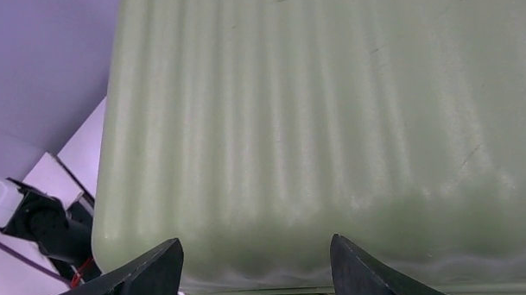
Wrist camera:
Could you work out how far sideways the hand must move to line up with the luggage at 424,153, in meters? Roughly 0.07m right for the luggage at 424,153.
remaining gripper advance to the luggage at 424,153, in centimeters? 3cm ahead.
